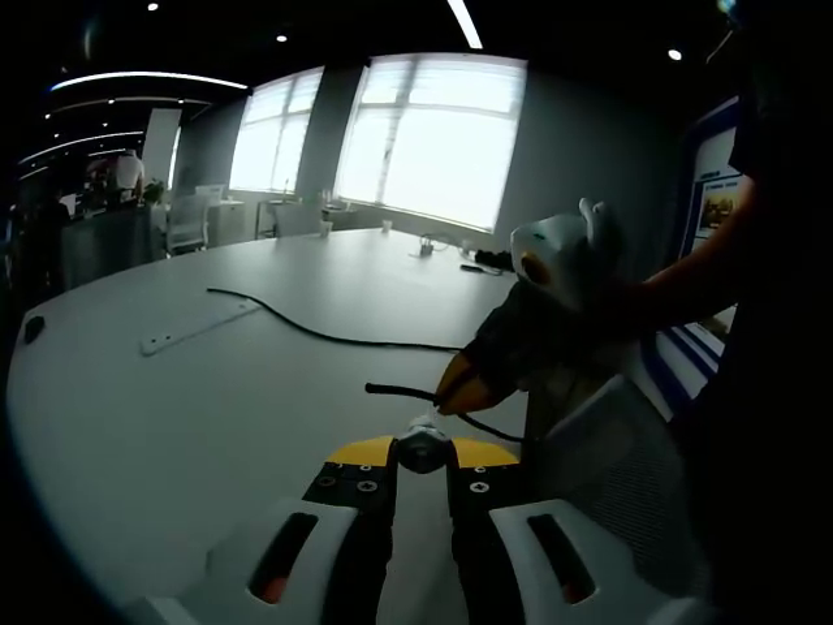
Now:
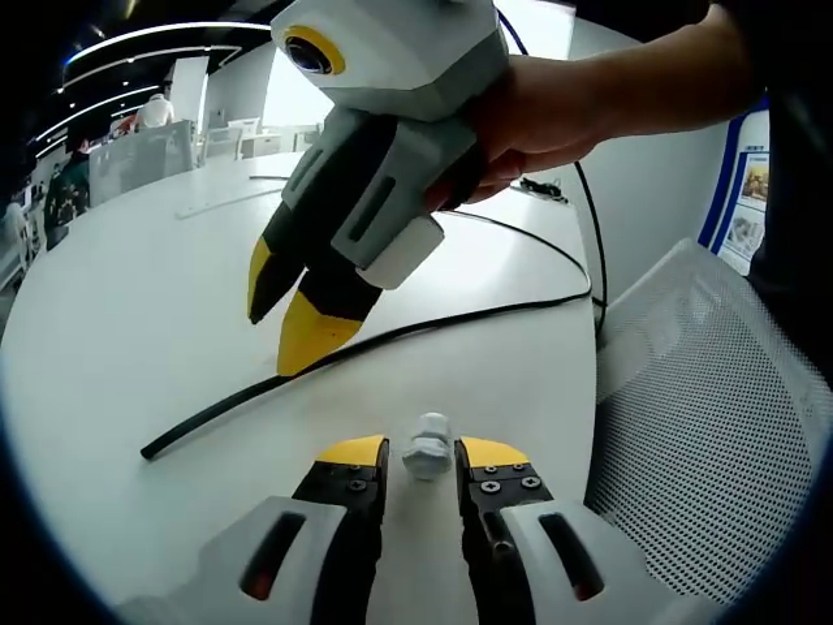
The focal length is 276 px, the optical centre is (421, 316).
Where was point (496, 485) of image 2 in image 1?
on the gripper
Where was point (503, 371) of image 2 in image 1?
[422, 536]
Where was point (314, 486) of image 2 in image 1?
on the gripper
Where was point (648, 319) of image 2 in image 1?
[572, 457]
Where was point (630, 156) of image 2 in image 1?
hidden
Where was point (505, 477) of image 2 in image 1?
on the gripper
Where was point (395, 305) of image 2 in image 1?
hidden
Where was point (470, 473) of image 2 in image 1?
on the gripper
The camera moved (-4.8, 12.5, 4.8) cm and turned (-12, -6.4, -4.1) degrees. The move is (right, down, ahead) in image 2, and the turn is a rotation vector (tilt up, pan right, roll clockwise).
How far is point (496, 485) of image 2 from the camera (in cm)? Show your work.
Match in image 1: it moves with the camera, so can't triangulate
Estimated depth ≈ 7.3 cm
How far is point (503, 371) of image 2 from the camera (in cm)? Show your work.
Match in image 1: (422, 536)
Lens distortion: too large to triangulate
Estimated depth ≈ 19.5 cm
